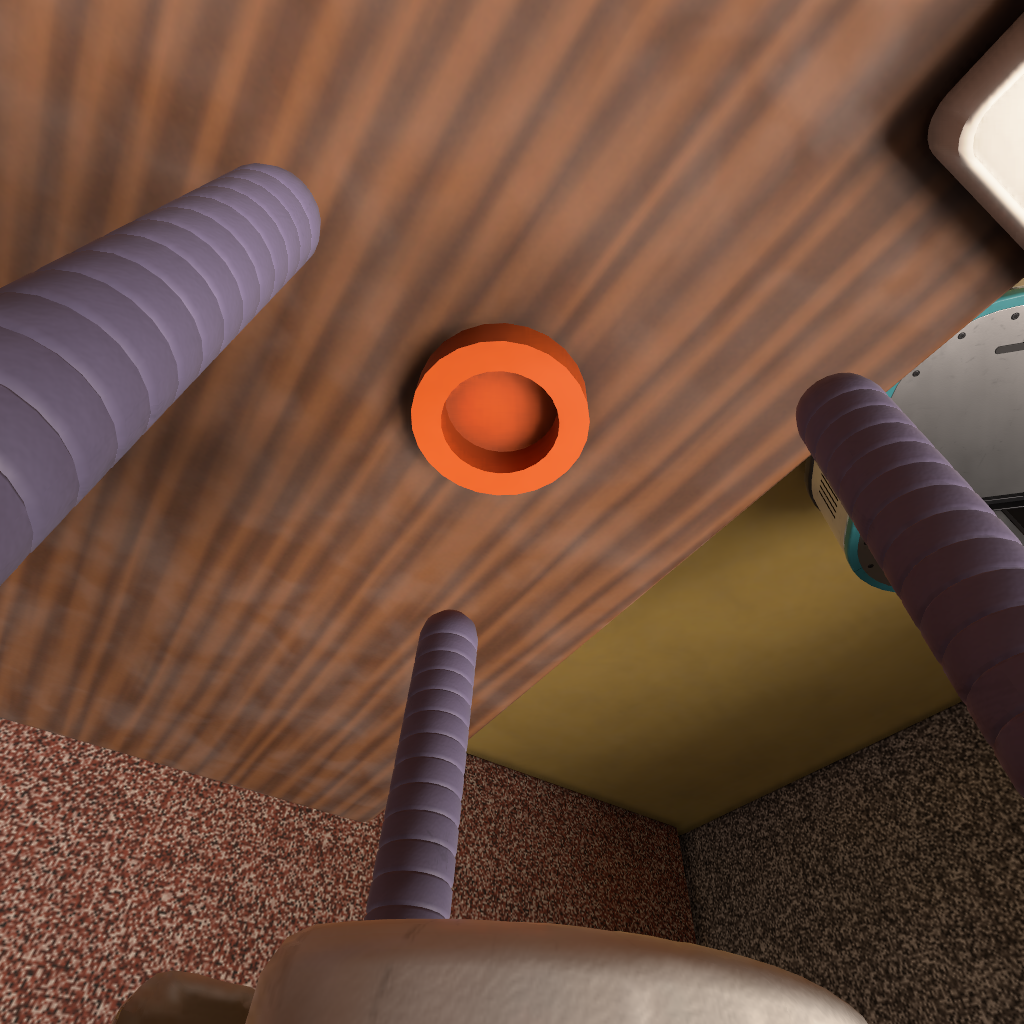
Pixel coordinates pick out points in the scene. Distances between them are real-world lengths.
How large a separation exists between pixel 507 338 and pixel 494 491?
0.210ft

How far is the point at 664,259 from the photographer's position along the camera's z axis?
0.647ft

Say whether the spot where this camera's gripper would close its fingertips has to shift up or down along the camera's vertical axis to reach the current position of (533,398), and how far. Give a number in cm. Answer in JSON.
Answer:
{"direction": "up", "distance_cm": 2.7}

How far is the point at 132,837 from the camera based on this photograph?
1.268 metres

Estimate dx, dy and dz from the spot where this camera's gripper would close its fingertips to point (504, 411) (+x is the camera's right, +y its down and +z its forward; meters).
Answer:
(-0.006, -0.023, 0.096)

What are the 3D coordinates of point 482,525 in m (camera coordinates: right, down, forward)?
(-0.013, 0.006, 0.274)

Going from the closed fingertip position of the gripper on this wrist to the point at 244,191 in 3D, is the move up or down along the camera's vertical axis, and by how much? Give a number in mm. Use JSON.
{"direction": "up", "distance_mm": 30}

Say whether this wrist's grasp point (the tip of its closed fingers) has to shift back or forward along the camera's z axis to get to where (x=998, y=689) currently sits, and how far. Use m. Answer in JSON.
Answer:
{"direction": "back", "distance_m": 0.070}

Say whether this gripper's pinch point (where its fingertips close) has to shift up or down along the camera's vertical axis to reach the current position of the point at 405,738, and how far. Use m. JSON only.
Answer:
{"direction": "down", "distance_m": 0.071}

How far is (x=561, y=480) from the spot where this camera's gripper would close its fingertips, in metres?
0.118

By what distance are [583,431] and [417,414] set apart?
6.2cm

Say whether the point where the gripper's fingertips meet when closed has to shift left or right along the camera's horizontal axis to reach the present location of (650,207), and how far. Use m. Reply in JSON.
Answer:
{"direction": "right", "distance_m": 0.040}

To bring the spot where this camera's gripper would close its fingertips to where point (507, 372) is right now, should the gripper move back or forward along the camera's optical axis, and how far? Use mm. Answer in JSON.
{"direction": "forward", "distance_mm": 85}

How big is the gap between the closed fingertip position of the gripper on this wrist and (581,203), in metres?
0.095

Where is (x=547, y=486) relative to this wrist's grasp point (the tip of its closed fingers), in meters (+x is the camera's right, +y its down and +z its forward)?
(0.012, 0.006, 0.119)

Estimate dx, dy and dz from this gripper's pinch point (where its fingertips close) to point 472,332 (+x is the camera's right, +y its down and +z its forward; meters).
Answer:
(-0.017, -0.046, 0.071)

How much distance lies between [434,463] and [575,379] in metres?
0.064

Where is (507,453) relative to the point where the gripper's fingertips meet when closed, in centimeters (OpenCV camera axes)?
(-0.5, -0.8, 10.7)

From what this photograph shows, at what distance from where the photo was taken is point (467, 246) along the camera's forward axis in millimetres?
197

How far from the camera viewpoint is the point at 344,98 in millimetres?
172
